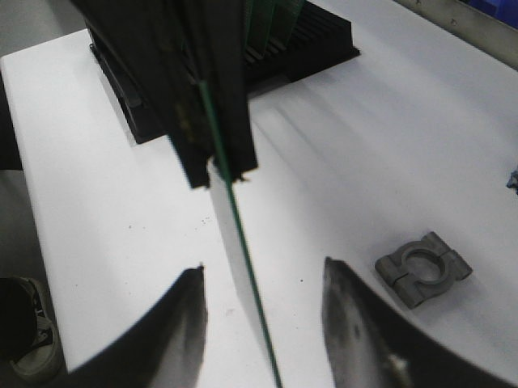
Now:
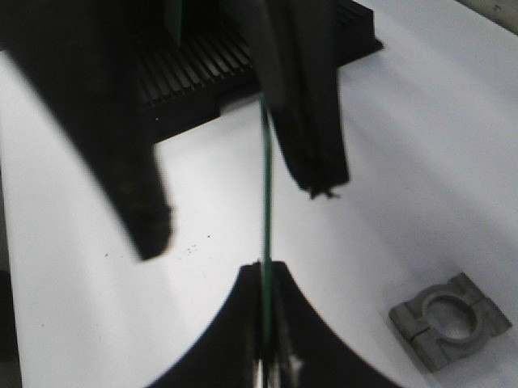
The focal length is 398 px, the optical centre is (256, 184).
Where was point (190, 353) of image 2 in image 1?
on the gripper
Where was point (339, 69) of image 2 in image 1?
[323, 72]
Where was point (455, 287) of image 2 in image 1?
[427, 242]
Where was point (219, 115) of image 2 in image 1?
hidden
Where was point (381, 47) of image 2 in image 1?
[358, 53]
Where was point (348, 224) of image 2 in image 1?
[338, 197]
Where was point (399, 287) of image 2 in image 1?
[382, 245]
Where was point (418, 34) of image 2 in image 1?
[389, 43]
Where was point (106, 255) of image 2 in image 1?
[129, 226]
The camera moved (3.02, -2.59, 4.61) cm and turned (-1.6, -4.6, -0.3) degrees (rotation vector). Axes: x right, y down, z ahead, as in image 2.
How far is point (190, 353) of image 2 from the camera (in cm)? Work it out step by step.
Match in image 1: it moves with the camera, so can't triangulate
Depth by eye ≈ 7.2 cm
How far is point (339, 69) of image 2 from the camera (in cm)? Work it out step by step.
Match in image 1: (323, 72)
Lens distortion: small
With the camera's turn undone = (323, 72) rotated by (1.6, 4.6, 0.3) degrees = (358, 58)
Shift in x = 358 - 339 = 19 px
Pixels from centre = 358 - 256 = 102 px
Depth = (focal length * move right - pixels from centre * move ahead) / shift = (398 * 3.02 - 102 * 4.61) / 19 = (1201.96 - 470.22) / 19 = 731.74 / 19 = 38.5 cm
